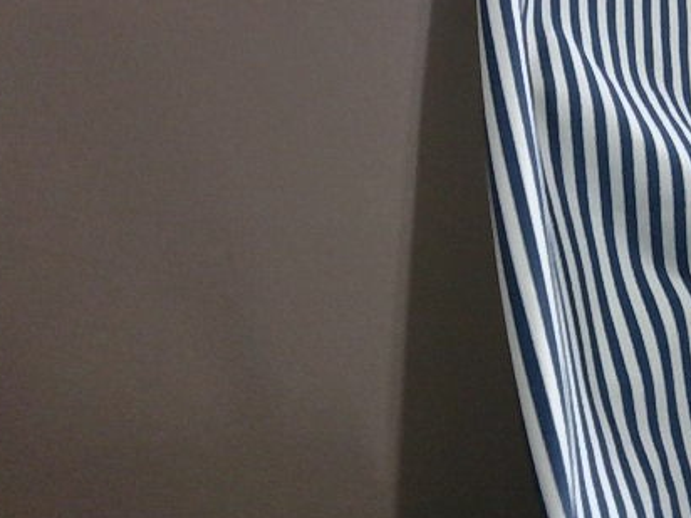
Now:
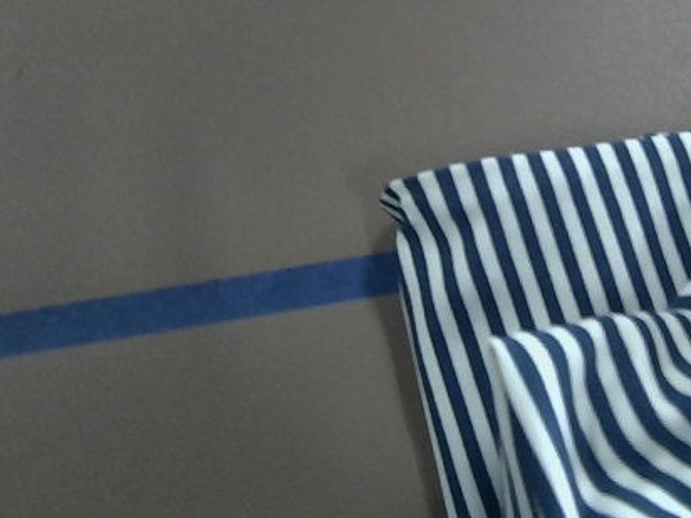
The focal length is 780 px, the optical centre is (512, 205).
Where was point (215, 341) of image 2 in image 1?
out of view
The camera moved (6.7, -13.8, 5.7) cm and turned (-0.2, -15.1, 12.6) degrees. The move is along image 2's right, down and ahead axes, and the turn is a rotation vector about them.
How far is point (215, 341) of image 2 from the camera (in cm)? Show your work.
Match in image 1: out of view, so can't triangulate
Estimated depth: about 17.6 cm
